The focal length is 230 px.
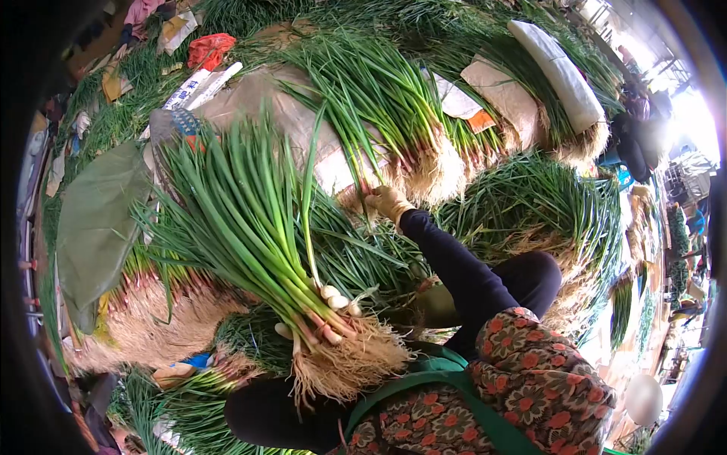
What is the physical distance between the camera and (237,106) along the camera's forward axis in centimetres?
56.8

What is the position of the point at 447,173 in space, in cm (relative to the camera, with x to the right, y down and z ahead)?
(21.9, -15.9, 63.4)

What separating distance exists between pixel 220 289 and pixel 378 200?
442 mm

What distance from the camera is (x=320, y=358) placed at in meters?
0.266

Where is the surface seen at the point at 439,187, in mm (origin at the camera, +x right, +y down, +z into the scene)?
(198, -118, 652)

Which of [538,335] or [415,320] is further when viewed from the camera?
[415,320]

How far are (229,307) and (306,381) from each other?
35.4cm

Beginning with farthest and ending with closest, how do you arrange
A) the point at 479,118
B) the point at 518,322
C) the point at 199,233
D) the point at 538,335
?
the point at 479,118
the point at 199,233
the point at 518,322
the point at 538,335

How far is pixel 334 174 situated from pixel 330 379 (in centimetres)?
43.0

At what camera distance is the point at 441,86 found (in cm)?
73.1

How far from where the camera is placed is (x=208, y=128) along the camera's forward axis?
46.3 centimetres

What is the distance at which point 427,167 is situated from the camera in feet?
1.765

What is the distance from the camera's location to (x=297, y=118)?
1.777 feet

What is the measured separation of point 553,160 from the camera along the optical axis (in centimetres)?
75.2

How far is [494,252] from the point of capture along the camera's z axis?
2.273 ft

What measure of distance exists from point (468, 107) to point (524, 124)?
25.0cm

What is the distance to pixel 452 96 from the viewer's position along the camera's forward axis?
0.728m

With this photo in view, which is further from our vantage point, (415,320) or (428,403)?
(415,320)

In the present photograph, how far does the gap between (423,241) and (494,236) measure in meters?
0.426

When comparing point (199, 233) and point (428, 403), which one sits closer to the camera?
point (428, 403)

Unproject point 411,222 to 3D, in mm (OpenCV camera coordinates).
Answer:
(75, -11, 432)

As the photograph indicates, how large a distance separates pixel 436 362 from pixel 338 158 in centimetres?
49.3

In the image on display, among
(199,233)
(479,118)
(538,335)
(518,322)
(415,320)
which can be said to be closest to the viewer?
(538,335)
